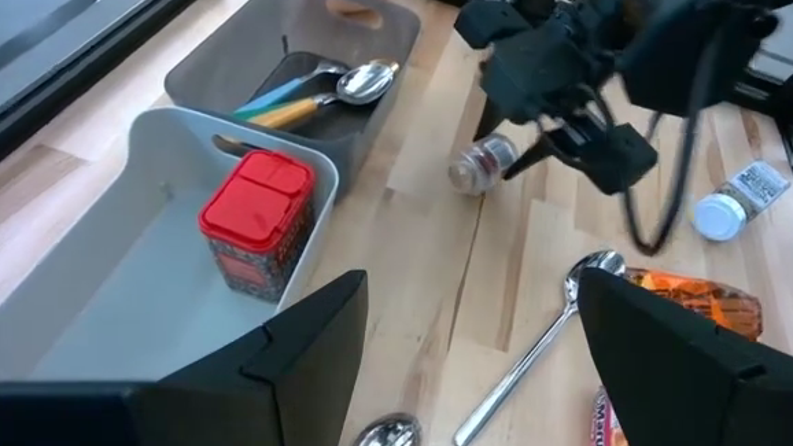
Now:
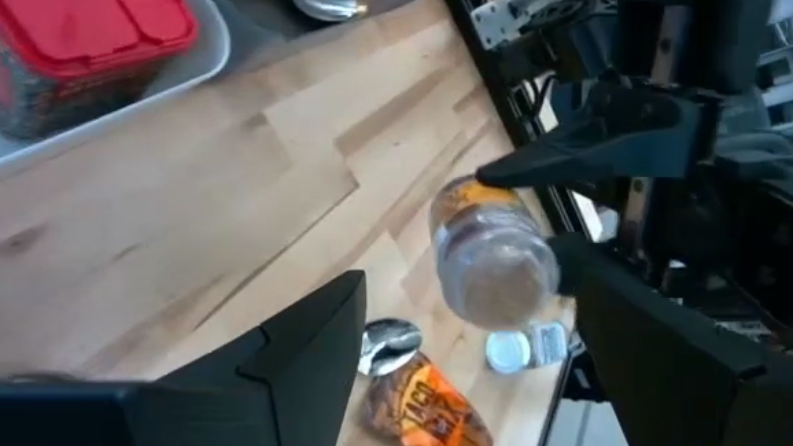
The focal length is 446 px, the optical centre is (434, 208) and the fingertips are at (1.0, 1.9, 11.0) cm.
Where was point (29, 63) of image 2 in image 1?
[257, 252]
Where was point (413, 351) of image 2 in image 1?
[620, 271]
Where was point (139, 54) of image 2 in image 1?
[295, 206]
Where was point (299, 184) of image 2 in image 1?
[444, 214]
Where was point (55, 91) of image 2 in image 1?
[276, 258]
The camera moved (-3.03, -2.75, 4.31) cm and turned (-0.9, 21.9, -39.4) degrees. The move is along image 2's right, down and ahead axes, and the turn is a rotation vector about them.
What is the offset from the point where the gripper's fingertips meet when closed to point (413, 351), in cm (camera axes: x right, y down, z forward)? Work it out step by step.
Same point in image 1: (620, 271)
Lens distortion: small
Corrected for the turn = (620, 271) rotated by (0.9, -21.9, 39.4) degrees = (378, 304)
Disparity in y = 304 - 351 = -47 px
Pixels from centre = 304 - 208 = 96 px
Depth = (focal length * move down - pixels from centre * move ahead) / disparity = (446 * (-2.75) - 96 * 4.31) / (-47) = (-1226.5 - 413.76) / (-47) = -1640.26 / (-47) = 34.9 cm
Right of the camera = (x - centre x) * depth / focal length = (413 - 434) * 34.9 / 446 = -1.6 cm
Down from the camera = (y - centre y) * depth / focal length = (351 - 208) * 34.9 / 446 = 11.2 cm
Offset = (right, down, depth) - fingertips = (-1.6, 11.2, 34.9) - (1.0, 1.9, 11.0) = (-2.6, 9.3, 23.9) cm
Is that point where the fingertips would close? no
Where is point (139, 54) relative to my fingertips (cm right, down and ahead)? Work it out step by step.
Same point in image 1: (295, 206)
Lens distortion: small
Corrected for the turn = (295, 206) rotated by (0.9, -21.9, 39.4) degrees = (132, 27)
Disparity in y = 27 - 54 = -27 px
Pixels from centre = 27 - 208 = -181 px
Depth = (focal length * move down - pixels from centre * move ahead) / disparity = (446 * (-2.75) - (-181) * 4.31) / (-27) = (-1226.5 - (-780.11)) / (-27) = -446.39 / (-27) = 16.5 cm
Right of the camera ≈ -11.1 cm
Down from the camera ≈ -5.8 cm
Offset = (right, down, depth) - fingertips = (-11.1, -5.8, 16.5) - (1.0, 1.9, 11.0) = (-12.1, -7.7, 5.5) cm
Is that point where the fingertips would close? no
